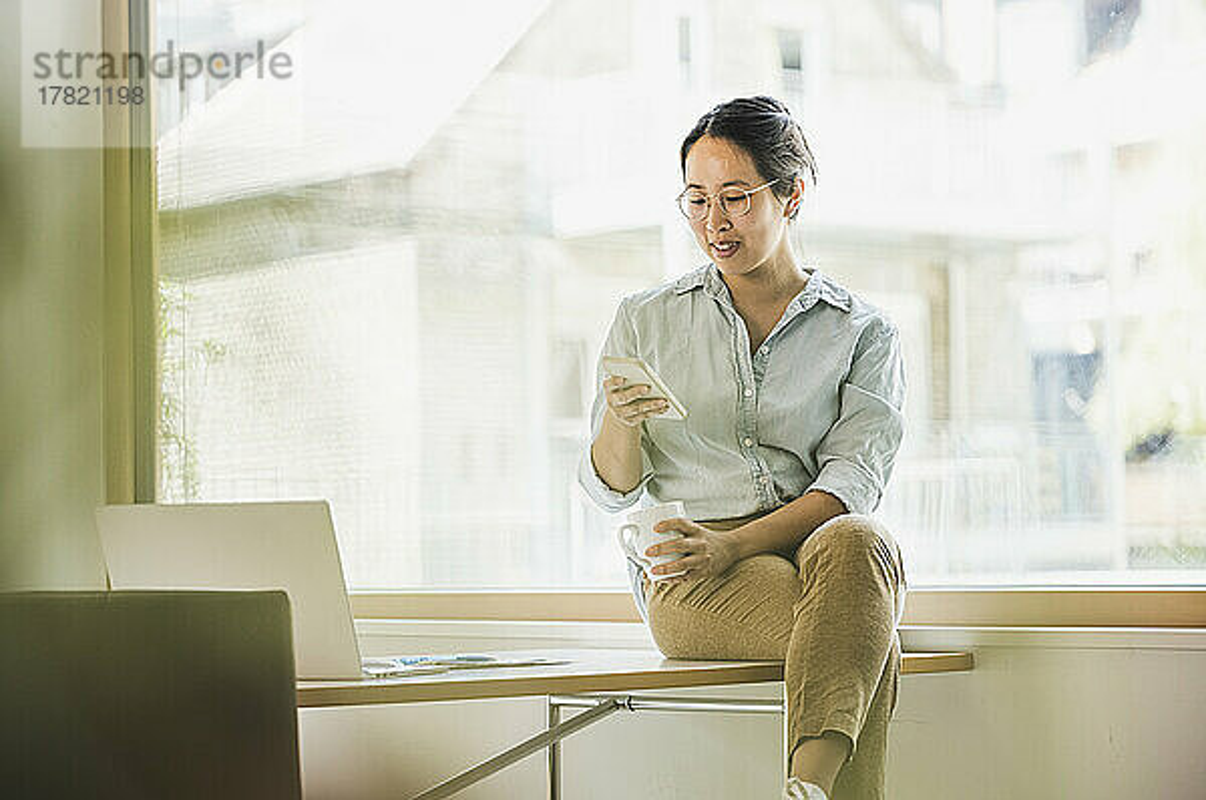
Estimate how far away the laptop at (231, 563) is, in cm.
422.4
